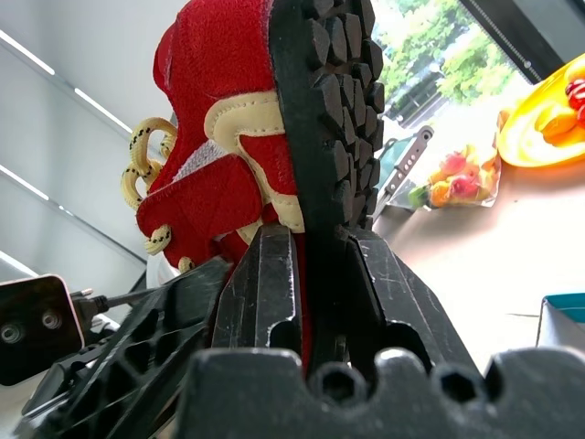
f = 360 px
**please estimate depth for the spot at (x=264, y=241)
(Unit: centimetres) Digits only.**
8.4

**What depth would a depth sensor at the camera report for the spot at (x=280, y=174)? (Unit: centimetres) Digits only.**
8.8

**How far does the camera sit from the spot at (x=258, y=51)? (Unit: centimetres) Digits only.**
7.9

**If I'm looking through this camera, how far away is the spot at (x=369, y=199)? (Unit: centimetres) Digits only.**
12.0

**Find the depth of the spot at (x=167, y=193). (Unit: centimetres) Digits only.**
11.7

